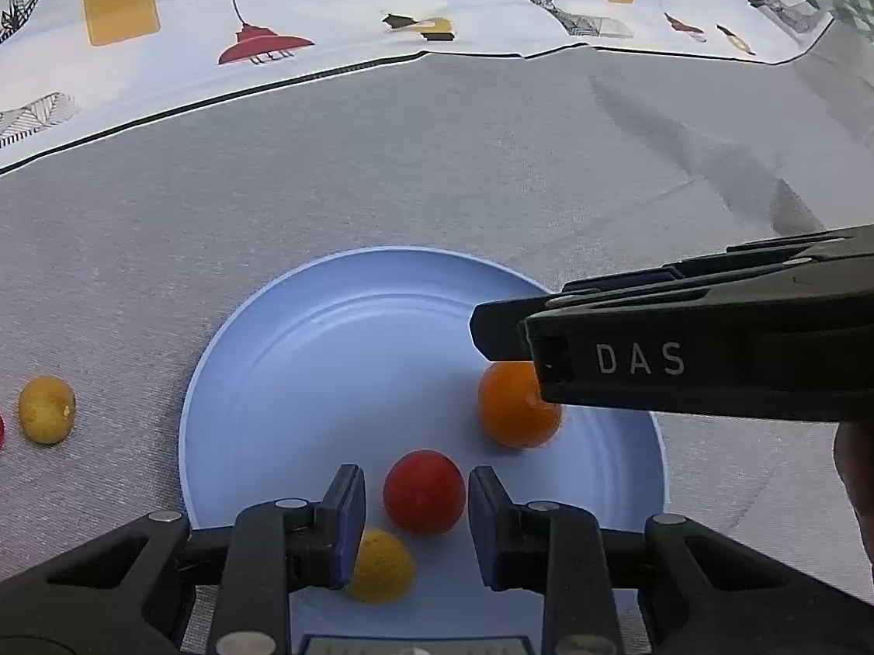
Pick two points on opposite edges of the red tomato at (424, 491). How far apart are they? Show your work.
Actual size ≈ 3.1 cm
Edges: (424, 450), (424, 534)
Apparent size = 534 - 450 = 84 px
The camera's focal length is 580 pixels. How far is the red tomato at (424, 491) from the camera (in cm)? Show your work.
Depth = focal length * actual size / apparent size = 580 * 3.1 / 84 = 21.4 cm
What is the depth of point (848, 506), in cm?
27.0
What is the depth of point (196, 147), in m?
0.33
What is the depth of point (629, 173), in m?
0.41
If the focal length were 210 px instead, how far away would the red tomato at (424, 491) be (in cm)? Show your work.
Depth = focal length * actual size / apparent size = 210 * 3.1 / 84 = 7.8 cm
